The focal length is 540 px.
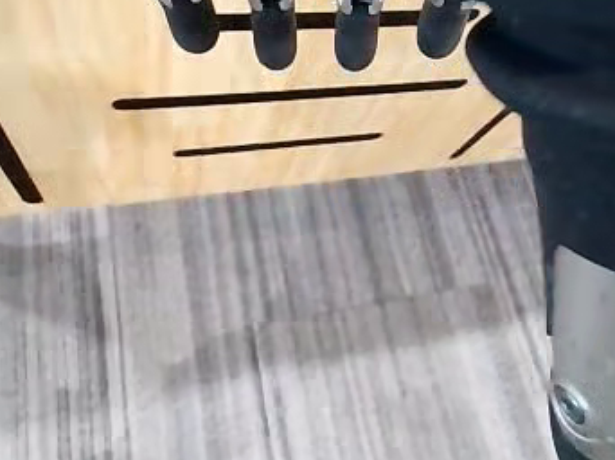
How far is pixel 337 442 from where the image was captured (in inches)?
26.57

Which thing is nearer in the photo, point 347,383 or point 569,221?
point 569,221

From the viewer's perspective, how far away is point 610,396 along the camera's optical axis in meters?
0.09

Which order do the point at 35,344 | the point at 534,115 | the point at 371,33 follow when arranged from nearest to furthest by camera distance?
the point at 534,115 < the point at 371,33 < the point at 35,344

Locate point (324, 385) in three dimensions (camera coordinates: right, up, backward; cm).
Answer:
(2.2, -19.4, -69.6)

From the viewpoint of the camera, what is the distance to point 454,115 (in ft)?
2.06

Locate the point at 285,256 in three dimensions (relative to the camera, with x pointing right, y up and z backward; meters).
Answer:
(-0.030, -0.034, -0.743)

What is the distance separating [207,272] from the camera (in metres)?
0.72

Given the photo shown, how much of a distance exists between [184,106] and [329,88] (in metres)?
0.14

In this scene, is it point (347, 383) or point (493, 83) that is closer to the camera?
point (493, 83)

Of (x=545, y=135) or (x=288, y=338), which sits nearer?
(x=545, y=135)

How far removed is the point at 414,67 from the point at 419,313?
36.7 cm

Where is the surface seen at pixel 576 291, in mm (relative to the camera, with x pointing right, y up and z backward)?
(42, -10, -83)

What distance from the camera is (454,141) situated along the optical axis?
27.84 inches

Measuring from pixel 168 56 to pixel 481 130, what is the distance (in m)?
0.44

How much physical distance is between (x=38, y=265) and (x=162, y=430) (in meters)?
0.25

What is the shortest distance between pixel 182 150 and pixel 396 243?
352 millimetres

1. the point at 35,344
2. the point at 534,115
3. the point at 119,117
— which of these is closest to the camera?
the point at 534,115

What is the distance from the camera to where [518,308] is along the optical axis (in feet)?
2.54

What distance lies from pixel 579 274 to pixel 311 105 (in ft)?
1.54

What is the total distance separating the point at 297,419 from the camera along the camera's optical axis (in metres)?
0.68

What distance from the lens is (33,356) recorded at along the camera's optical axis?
25.70 inches

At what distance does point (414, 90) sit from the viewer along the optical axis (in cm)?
54.9
